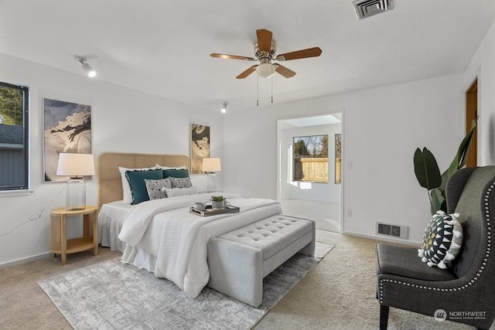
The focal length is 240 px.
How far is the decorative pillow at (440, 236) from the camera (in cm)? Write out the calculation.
Edges: (440, 210), (440, 269)
Physical size ≈ 38.0 cm
Size in the image = 269 − 210 = 59 px
Distance = focal length × physical size / size in the image = 240 × 38.0 / 59 = 154.6 cm
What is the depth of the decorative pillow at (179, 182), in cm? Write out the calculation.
Edges: (170, 182), (191, 182)
Physical size ≈ 33.2 cm
Size in the image = 191 − 170 = 21 px
Distance = focal length × physical size / size in the image = 240 × 33.2 / 21 = 379.4 cm
